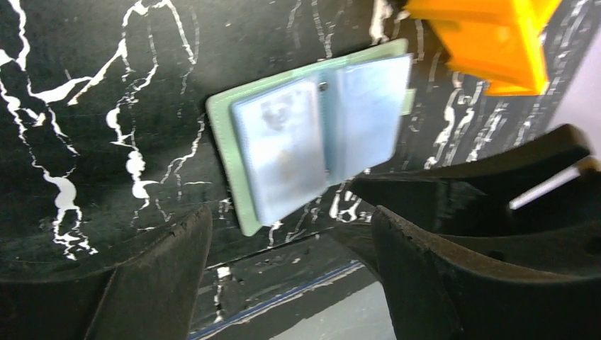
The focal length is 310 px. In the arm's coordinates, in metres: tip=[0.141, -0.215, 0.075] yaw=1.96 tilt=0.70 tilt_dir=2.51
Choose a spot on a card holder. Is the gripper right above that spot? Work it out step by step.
Card holder: at (316, 127)
Where the gripper would land: (238, 164)
Error right in the image ≈ 0.059 m
Error up in the image ≈ 0.012 m
Image right, in the arm's axes = (cos(yaw), sin(yaw)) = (cos(1.96), sin(1.96)) = (-0.379, 0.925)
Image up, in the arm's axes = (-sin(yaw), cos(yaw)) = (-0.925, -0.379)
Move = error right × image right + error up × image up = 0.059 × (-0.379, 0.925) + 0.012 × (-0.925, -0.379) = (-0.033, 0.050) m
New position = tip + move = (0.141, -0.215) + (-0.033, 0.050) = (0.108, -0.165) m
Distance to move = √((-0.033)² + 0.050²) = 0.060 m
Lined up (within 0.02 m)? 0.060 ≥ 0.02, so no
